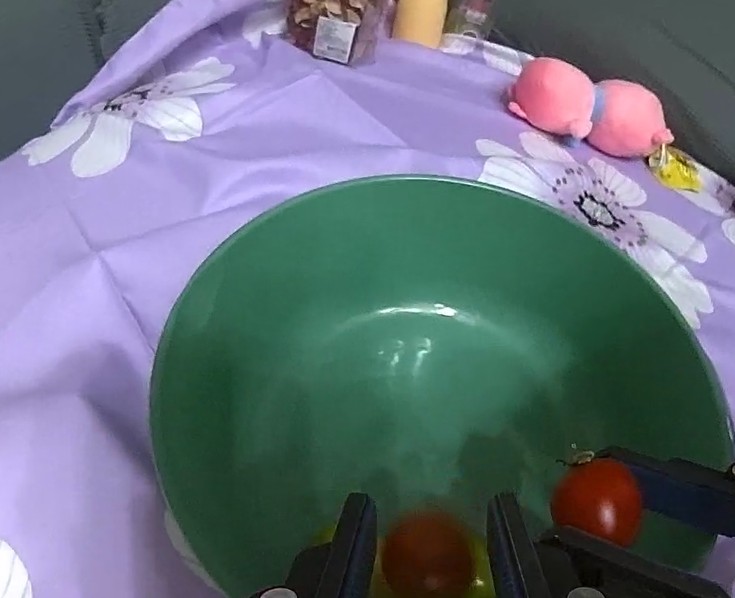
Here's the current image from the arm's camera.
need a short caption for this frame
Grippers with tomatoes at a green bowl
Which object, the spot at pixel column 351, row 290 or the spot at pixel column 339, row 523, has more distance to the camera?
spot at pixel column 351, row 290
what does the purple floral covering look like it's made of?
Woven fabric
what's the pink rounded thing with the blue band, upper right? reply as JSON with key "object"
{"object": "plush toy"}
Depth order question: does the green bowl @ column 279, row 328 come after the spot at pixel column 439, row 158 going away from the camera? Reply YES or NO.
NO.
